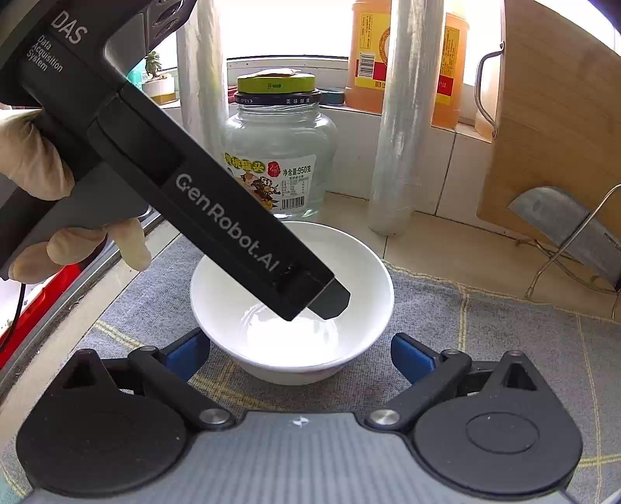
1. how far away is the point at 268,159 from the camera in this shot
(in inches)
9.1
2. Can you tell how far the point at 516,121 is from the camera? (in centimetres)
17.5
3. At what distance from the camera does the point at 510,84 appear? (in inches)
6.5
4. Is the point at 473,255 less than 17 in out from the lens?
yes
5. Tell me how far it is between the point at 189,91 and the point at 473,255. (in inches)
13.7
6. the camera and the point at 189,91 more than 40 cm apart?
no
